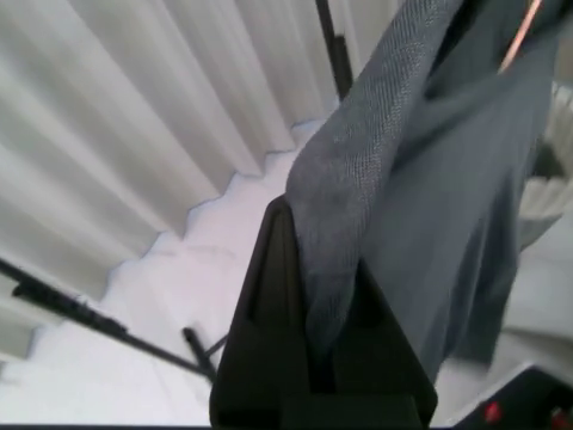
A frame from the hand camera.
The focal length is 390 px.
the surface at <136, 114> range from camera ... 1.22 m
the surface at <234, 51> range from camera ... 1.27 m
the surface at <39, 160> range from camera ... 1.10 m
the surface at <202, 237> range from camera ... 1.54 m
